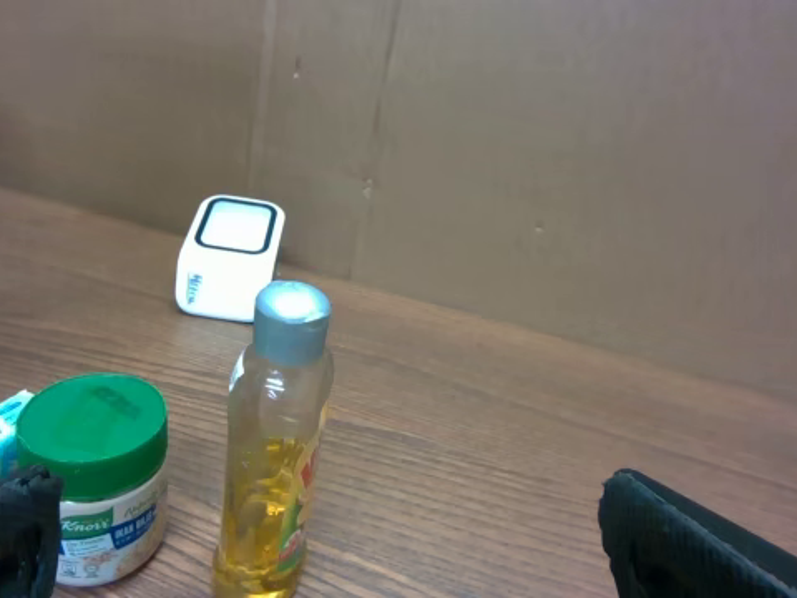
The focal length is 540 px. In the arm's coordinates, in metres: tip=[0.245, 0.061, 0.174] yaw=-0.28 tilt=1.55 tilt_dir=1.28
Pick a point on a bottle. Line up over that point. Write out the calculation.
Bottle: pixel (284, 371)
Going straight down, the gripper lands: below the image
Error right in the image: about -0.016 m
Error up in the image: about 0.112 m
Image right, in the arm's axes = (cos(yaw), sin(yaw)) = (cos(-0.28), sin(-0.28)) = (0.961, -0.276)
Image up, in the arm's axes = (-sin(yaw), cos(yaw)) = (0.276, 0.961)
Move = error right * image right + error up * image up = -0.016 * (0.961, -0.276) + 0.112 * (0.276, 0.961) = (0.016, 0.112) m
New position = tip + move = (0.245, 0.061) + (0.016, 0.112) = (0.261, 0.173) m
Length of the move = sqrt(0.016^2 + 0.112^2) = 0.113 m
Lined up to begin with (within 0.02 m)? 0.113 >= 0.02, so no
